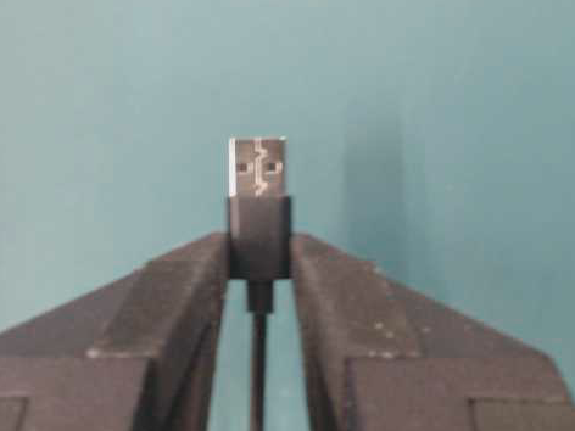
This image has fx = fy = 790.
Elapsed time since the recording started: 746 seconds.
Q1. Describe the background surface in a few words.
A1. A plain blue-green surface.

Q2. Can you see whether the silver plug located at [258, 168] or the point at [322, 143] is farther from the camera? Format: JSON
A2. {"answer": "point at [322, 143]"}

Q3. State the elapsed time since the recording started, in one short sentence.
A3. The elapsed time is 746 seconds.

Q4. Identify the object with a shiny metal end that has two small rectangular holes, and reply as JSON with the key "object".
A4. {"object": "USB connector"}

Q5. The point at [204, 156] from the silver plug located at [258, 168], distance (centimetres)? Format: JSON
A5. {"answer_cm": 4.9}

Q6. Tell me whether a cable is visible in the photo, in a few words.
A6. Yes, there is.

